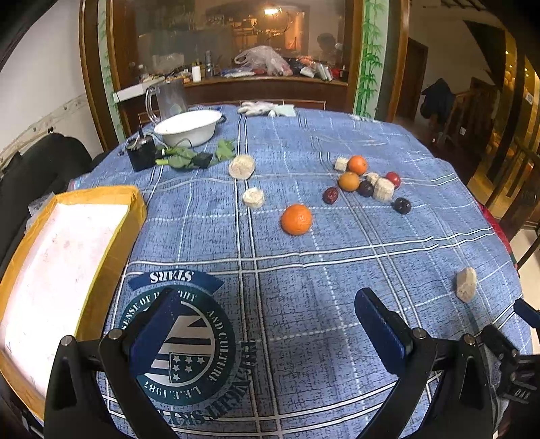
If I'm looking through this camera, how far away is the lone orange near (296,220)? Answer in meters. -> Seen from the camera, the lone orange near (296,220) lies at a depth of 0.225 meters.
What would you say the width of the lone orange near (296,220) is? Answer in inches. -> The estimated width of the lone orange near (296,220) is 1.4 inches.
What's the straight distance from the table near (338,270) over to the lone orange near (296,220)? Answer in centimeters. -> The 3D distance between the table near (338,270) and the lone orange near (296,220) comes to 7.0 centimeters.
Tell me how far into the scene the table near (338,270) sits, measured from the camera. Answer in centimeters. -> In this image, the depth of the table near (338,270) is roughly 20.7 centimeters.
